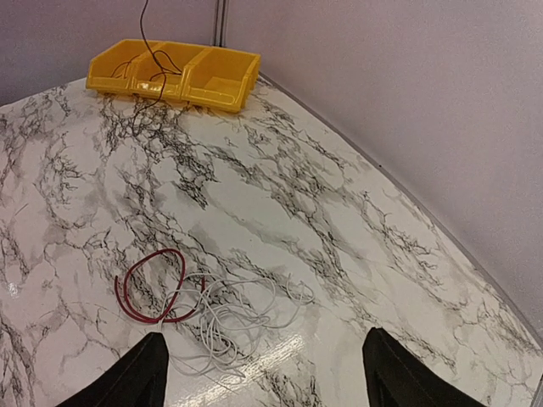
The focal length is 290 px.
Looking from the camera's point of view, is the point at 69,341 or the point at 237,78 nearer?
the point at 69,341

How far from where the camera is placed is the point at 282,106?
0.614m

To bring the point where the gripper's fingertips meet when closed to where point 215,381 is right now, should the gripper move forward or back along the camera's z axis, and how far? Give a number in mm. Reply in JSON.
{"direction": "forward", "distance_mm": 159}

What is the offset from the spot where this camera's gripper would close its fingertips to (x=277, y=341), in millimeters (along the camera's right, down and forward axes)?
(13, 99, 198)

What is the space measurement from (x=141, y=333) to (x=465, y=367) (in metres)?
0.406

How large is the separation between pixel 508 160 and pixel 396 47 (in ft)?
0.850

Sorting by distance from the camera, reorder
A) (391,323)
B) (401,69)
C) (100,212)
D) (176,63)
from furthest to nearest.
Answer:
(176,63), (401,69), (100,212), (391,323)

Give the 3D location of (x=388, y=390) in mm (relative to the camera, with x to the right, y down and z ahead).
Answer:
(41, 63, 77)

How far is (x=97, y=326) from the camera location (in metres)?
0.265

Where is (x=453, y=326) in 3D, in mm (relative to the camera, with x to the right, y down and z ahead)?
(263, 173, 323)

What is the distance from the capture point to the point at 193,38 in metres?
0.807

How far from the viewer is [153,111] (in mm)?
538

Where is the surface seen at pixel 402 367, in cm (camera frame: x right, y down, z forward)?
(3.8, 4.6, 6.6)

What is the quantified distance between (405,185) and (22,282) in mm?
631

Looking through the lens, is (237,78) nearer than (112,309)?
No

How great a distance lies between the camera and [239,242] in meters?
0.371

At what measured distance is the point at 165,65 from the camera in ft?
2.037

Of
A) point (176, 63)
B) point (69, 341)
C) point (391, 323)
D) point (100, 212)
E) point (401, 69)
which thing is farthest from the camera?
point (176, 63)

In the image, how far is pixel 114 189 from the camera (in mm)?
394

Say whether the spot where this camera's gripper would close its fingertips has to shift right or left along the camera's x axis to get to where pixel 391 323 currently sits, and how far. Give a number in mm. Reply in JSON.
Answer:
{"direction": "right", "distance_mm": 157}

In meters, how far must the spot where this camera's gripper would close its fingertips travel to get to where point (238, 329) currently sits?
0.221

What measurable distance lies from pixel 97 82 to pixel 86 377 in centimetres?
56.6

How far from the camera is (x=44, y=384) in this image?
0.205 meters

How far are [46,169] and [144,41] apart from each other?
1.335 ft

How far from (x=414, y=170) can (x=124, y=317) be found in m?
0.508

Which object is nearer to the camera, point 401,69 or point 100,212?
point 100,212

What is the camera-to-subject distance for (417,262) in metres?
0.388
